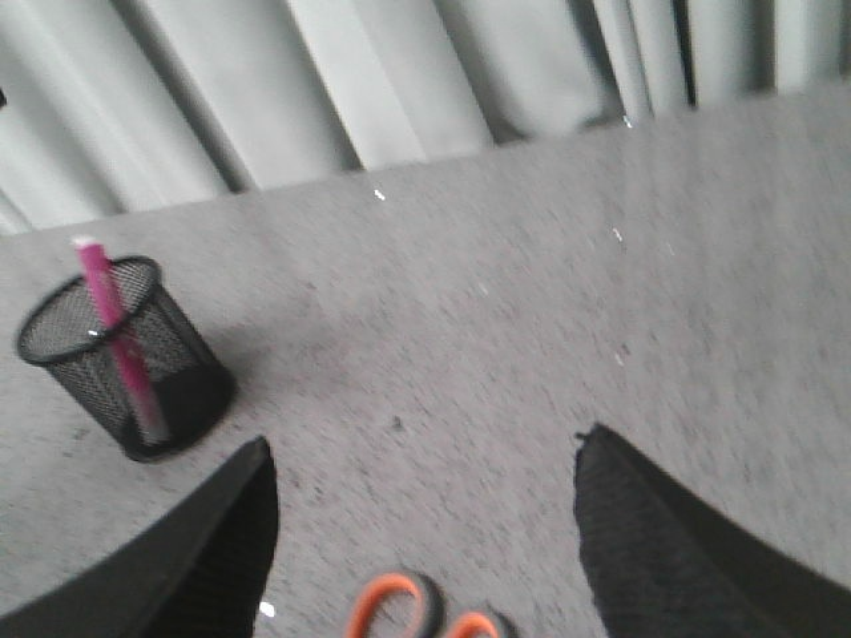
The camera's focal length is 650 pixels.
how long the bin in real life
Around 127 millimetres.
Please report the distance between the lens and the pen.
Around 387 millimetres.
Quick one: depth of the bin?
Around 402 millimetres.
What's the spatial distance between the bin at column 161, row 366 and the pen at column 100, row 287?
Around 58 millimetres.
